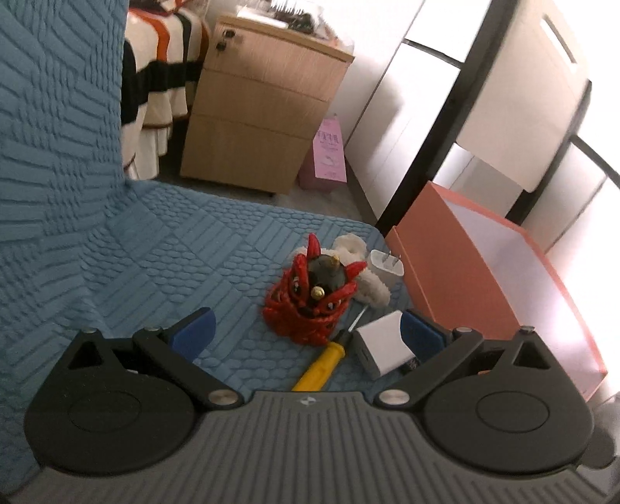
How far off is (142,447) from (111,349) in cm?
4.6

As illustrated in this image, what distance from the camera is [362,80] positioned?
124.5cm

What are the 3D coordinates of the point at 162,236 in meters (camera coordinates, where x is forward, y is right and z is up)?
(0.292, -0.162, 0.006)

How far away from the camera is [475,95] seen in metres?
0.32

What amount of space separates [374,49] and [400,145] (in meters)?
0.52

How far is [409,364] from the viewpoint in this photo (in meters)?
0.28

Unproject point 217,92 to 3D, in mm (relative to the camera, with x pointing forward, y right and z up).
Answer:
(770, -280, 455)

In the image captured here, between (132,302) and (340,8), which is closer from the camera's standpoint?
(132,302)

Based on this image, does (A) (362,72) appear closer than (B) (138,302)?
No

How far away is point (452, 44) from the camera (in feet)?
2.67

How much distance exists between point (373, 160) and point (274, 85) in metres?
0.62

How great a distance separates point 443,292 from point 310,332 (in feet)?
0.56

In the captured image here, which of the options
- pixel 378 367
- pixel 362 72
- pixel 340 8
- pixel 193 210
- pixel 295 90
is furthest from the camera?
pixel 362 72

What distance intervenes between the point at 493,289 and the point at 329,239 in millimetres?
220

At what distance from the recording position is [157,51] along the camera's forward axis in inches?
17.09

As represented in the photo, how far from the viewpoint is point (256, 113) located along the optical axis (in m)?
0.85

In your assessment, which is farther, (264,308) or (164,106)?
(164,106)

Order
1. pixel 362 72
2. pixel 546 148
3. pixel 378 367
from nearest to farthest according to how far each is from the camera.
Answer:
pixel 378 367
pixel 546 148
pixel 362 72

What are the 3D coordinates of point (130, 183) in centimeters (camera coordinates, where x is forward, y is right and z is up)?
(31.3, -22.7, 7.4)

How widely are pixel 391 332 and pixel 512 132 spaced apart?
39.8 cm

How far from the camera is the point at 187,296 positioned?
0.845ft

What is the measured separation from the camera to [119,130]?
10.14 inches

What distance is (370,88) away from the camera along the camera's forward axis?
127.9 centimetres
